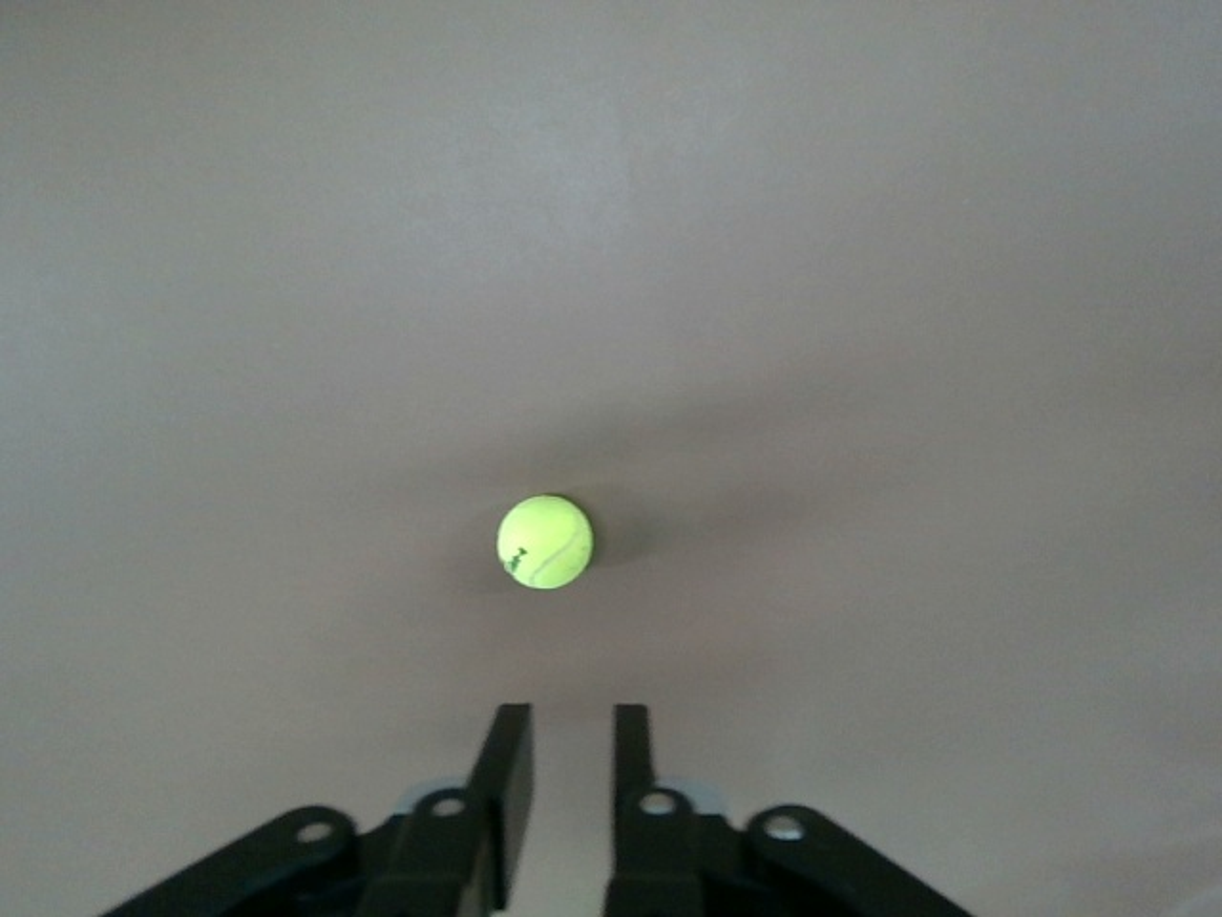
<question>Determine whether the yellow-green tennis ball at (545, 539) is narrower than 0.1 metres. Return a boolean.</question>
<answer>True</answer>
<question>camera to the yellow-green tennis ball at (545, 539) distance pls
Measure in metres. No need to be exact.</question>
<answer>About 0.51 metres.</answer>
